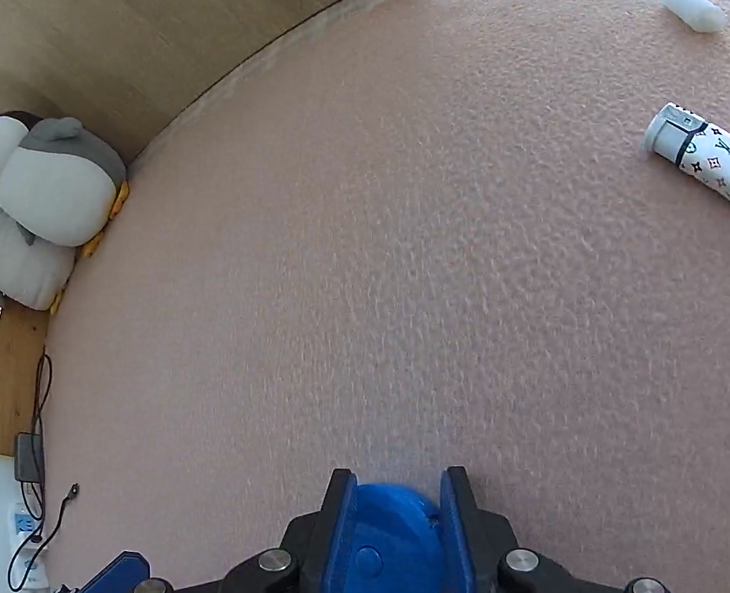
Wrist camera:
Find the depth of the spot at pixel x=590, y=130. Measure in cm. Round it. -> approximately 13 centimetres
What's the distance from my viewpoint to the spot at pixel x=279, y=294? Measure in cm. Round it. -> approximately 19 centimetres
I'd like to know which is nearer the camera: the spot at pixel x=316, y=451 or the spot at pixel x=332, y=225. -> the spot at pixel x=316, y=451
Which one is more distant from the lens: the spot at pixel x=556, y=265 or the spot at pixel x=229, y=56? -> the spot at pixel x=229, y=56
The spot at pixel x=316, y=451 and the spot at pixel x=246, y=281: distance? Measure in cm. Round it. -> approximately 10 centimetres
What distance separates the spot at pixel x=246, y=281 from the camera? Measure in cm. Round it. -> approximately 21 centimetres
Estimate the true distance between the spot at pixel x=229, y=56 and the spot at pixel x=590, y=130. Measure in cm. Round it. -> approximately 33 centimetres
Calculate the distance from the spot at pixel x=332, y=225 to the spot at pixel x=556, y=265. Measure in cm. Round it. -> approximately 10 centimetres
